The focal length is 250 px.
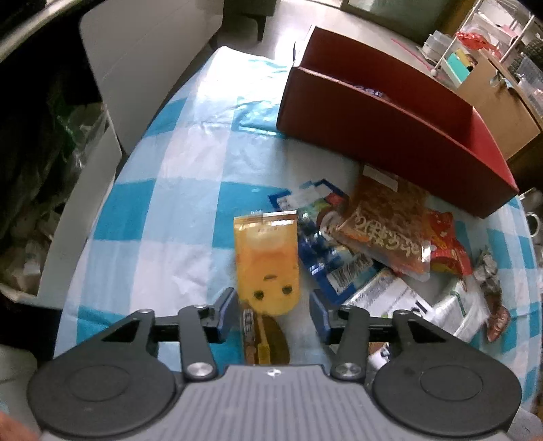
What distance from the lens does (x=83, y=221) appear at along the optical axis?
0.25 meters

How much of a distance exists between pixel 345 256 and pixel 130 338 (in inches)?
5.53

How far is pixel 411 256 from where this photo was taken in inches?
6.58

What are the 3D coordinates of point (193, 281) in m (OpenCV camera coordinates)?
(-0.053, 0.029, 0.161)

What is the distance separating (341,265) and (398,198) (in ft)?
0.28

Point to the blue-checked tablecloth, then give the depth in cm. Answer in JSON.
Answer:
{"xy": [163, 204], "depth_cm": 17.8}

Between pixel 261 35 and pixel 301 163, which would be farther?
pixel 261 35

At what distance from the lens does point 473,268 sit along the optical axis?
20.3 centimetres

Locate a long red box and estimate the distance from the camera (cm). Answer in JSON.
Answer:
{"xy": [390, 112], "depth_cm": 16.9}

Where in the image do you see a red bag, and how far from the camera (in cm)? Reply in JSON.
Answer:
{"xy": [448, 244], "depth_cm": 18.6}

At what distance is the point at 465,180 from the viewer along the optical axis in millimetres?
200

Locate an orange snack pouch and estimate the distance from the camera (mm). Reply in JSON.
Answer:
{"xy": [268, 258], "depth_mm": 141}

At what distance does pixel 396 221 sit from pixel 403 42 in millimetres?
1714

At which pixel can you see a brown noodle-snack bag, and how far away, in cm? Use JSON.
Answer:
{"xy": [387, 227], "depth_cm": 17.7}

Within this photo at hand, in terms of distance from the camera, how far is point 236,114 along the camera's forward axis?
222mm

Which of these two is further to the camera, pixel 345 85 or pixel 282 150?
pixel 282 150

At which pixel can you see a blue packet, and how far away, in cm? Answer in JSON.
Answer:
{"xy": [326, 251], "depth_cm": 17.0}

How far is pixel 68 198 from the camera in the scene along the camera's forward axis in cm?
21.5

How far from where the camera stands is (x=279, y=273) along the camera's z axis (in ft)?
0.46

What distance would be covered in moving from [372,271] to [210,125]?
0.19m

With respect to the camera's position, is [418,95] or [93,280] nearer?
[93,280]

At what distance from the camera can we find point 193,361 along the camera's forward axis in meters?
0.06

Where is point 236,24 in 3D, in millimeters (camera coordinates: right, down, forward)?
(-154, -895, 774)
